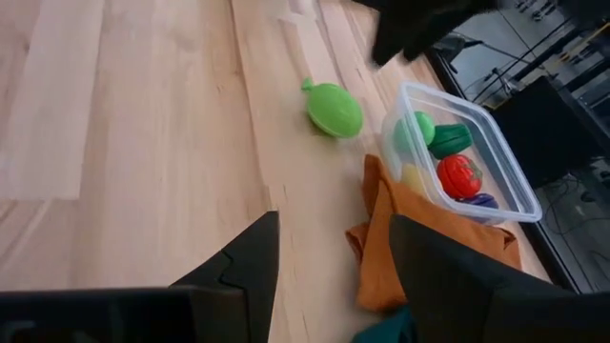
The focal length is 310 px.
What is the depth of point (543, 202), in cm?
234.8
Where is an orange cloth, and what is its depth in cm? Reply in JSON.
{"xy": [391, 198], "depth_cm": 28.5}
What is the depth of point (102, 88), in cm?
26.3
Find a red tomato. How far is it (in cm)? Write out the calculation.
Position in the image: (460, 175)
Opposite edges: (452, 156), (469, 196)
Size in pixels = √((469 − 452)² + (196 − 156)²) = 43 px
Actual size ≈ 5.2 cm
Depth = focal length × actual size ÷ size in pixels = 310 × 5.2 ÷ 43 = 37.5 cm
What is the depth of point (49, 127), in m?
0.228
